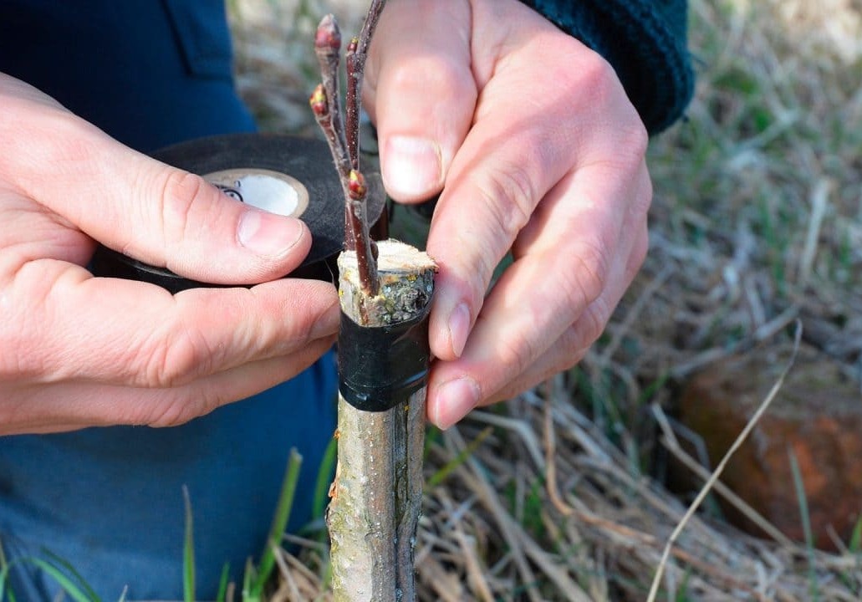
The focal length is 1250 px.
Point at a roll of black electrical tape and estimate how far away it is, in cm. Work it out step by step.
Position in the image: (261, 188)
Endpoints: (93, 255), (375, 175)
Span in pixels = √((375 − 93)² + (255 − 175)²) = 293 px
Physical span ≈ 8.3 cm
Depth = focal length × physical span ÷ span in pixels = 1250 × 8.3 ÷ 293 = 35.4 cm
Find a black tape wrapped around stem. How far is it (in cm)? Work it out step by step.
Position in the image: (383, 361)
Endpoints: (340, 392), (427, 328)
Span in pixels = √((427 − 340)² + (392 − 328)²) = 108 px
Physical span ≈ 2.5 cm
Depth = focal length × physical span ÷ span in pixels = 1250 × 2.5 ÷ 108 = 28.9 cm
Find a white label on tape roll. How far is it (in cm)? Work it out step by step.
Position in the image: (262, 190)
Endpoints: (206, 174), (308, 201)
Span in pixels = √((308 − 206)² + (201 − 174)²) = 106 px
Physical span ≈ 3.0 cm
Depth = focal length × physical span ÷ span in pixels = 1250 × 3.0 ÷ 106 = 35.4 cm
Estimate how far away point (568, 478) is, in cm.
48.9
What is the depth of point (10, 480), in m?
0.405
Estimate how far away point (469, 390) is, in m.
0.319
